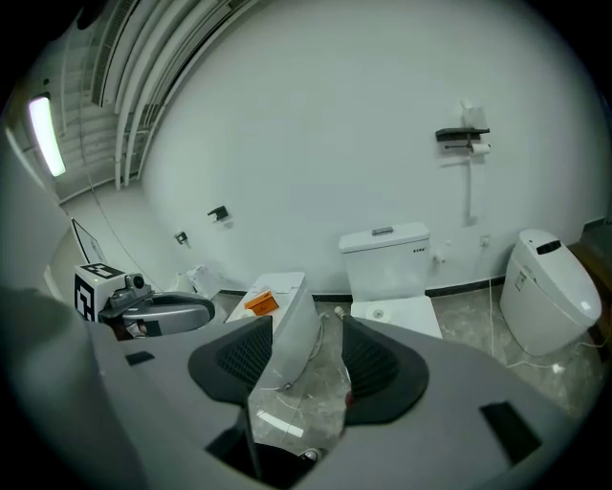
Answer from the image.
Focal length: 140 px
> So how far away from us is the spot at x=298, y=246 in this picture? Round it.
1.11 m
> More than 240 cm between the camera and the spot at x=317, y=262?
Nope
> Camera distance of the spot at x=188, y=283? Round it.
1.96 m
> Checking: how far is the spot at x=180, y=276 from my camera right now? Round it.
1.85 m
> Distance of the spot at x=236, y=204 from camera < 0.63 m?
Nope
